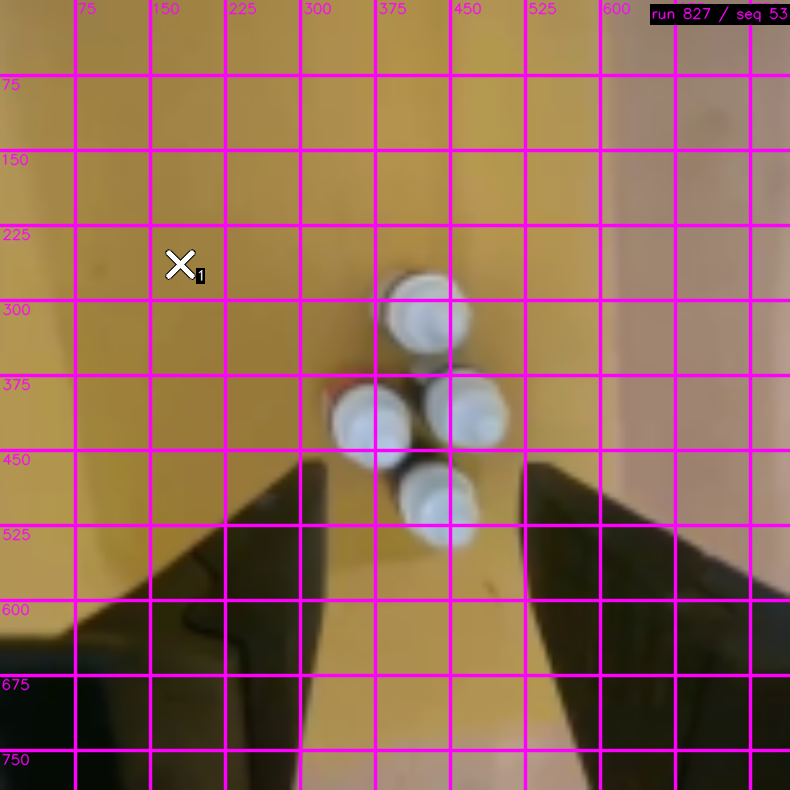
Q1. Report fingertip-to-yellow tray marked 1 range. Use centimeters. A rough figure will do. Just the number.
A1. 11

